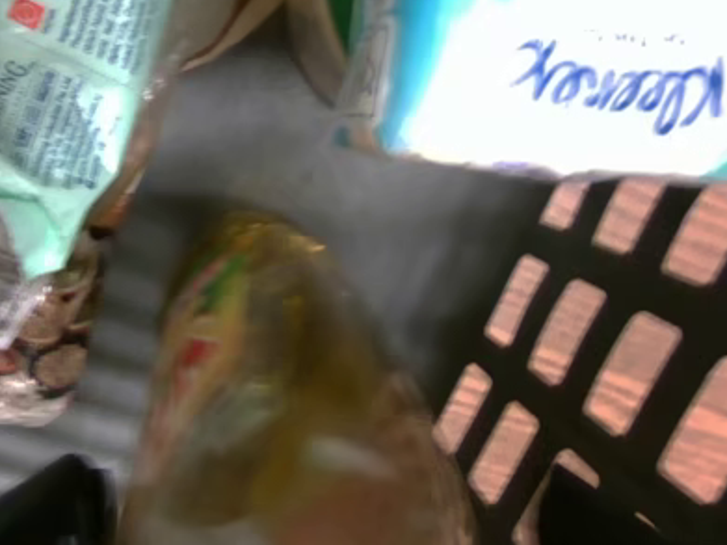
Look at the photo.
Are the camera and the spot at pixel x=633, y=93 separated by more than 40 mm?
Yes.
Of the two, the spot at pixel x=41, y=216 and the spot at pixel x=476, y=356, which is closest to the camera?
spot at pixel x=41, y=216
Give the range difference of the spot at pixel x=13, y=475 relative to the spot at pixel x=718, y=47. I need it in mm. Number only.
110
I'd like the distance from the camera to the spot at pixel x=110, y=97. I need it in mm. Number only.
117
the camera and the spot at pixel x=675, y=73 more than 39 mm apart?
Yes.
